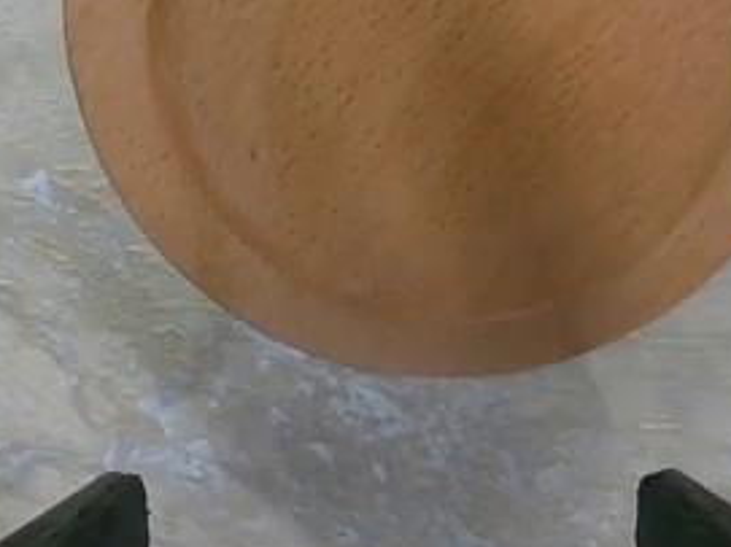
[request] Let me know the depth of the spot at 424,359. No need to be exact.
[reply] ~6 inches
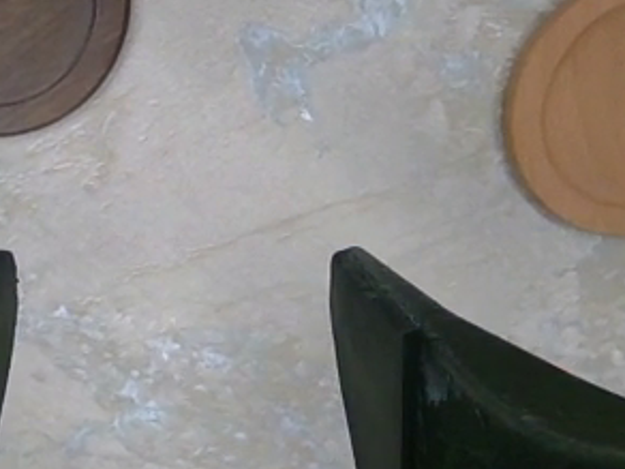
[request] Let me know the depth of the spot at 153,249. No need to be exact.
[reply] ~11 inches
